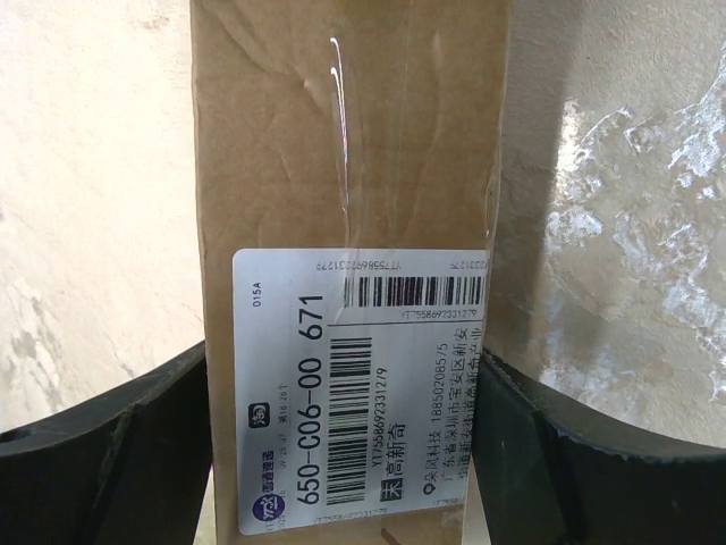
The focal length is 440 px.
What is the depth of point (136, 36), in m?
0.245
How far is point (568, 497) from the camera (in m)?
0.069
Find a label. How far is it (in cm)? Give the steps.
Position in the image: (359, 341)
Edges: (360, 250), (360, 517)
Apparent size = 517 - 250 = 267 px
Physical size ≈ 7.3 cm
Depth = focal length · physical size / apparent size = 440 · 7.3 / 267 = 12.0 cm
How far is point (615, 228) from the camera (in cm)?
14.4
